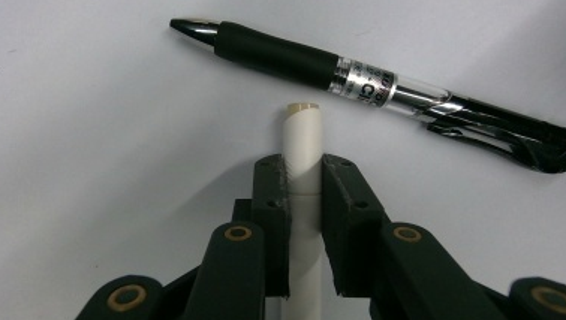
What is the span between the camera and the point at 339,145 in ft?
0.358

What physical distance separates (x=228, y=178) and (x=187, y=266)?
3.3 centimetres

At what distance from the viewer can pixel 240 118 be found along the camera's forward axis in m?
0.109

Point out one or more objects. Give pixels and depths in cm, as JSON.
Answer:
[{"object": "black click pen", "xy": [376, 93], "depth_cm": 10.2}, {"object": "thin white plastic stick", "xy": [301, 139], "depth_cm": 8.9}]

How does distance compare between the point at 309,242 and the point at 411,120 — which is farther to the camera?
the point at 411,120

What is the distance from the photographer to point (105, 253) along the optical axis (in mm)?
108

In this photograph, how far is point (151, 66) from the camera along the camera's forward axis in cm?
10.8

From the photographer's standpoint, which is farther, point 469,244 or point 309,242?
point 469,244

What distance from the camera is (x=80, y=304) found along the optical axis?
4.23 inches

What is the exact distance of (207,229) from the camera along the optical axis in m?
0.109

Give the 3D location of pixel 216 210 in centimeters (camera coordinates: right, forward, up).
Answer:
(-2.3, 10.9, -1.7)

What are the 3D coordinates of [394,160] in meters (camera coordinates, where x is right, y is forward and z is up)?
(0.038, 0.112, 0.000)

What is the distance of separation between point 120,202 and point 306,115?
6.9cm

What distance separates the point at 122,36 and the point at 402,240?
106mm

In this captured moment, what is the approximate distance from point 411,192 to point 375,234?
45 millimetres

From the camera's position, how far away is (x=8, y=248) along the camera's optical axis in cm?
10.6

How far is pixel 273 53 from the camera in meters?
0.100
